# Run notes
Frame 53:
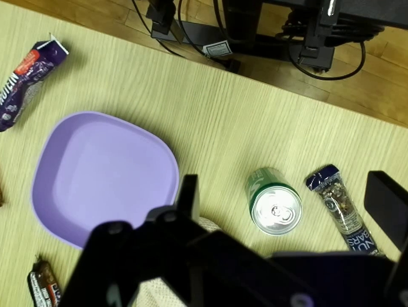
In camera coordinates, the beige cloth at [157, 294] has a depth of 38.4 cm.
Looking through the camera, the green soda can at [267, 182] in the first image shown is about 33.2 cm away.
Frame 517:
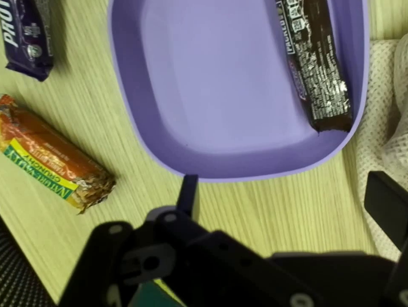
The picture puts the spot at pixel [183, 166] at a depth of 27.2 cm.
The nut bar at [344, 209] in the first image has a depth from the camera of 39.7 cm.
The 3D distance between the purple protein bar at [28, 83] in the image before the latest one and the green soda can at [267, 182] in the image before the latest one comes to 32.6 cm.
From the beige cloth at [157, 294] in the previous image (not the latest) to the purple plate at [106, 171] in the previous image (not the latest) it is 17.7 cm.
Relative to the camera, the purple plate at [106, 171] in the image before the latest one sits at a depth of 44.4 cm.
